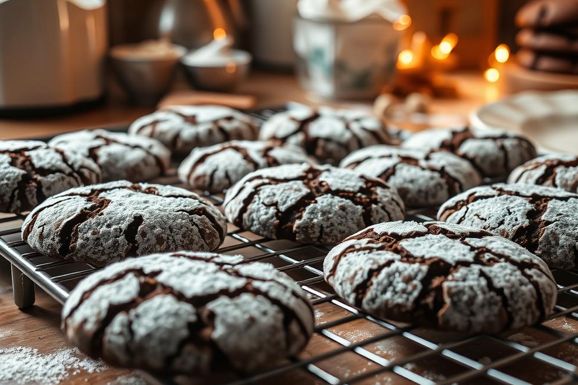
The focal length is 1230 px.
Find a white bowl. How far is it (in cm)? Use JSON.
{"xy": [219, 72], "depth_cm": 102.8}
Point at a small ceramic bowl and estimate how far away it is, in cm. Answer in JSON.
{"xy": [144, 72], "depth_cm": 100.8}
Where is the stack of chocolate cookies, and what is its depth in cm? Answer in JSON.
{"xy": [568, 34], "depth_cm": 102.7}
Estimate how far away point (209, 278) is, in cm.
60.6
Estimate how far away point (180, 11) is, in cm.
107.1
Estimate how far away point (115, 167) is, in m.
0.783
